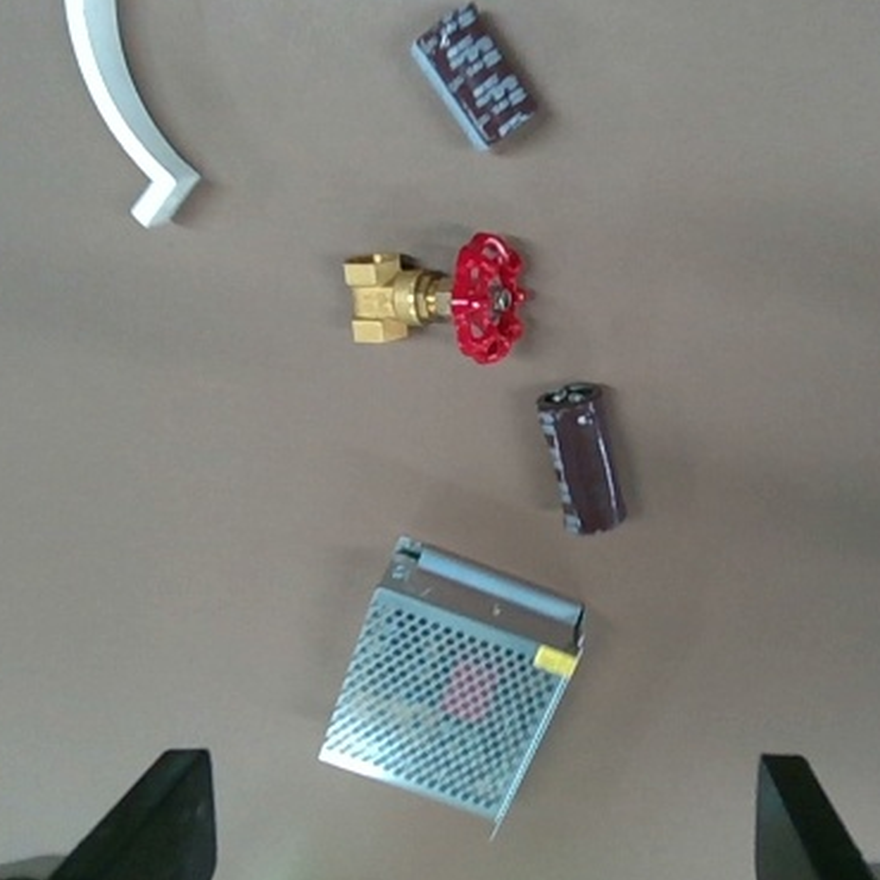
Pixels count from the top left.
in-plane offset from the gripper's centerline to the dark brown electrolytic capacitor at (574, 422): 2.3 cm right, 5.6 cm up.
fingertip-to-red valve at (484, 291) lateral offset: 1.3 cm left.
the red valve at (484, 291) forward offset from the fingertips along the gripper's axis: 20.6 cm.
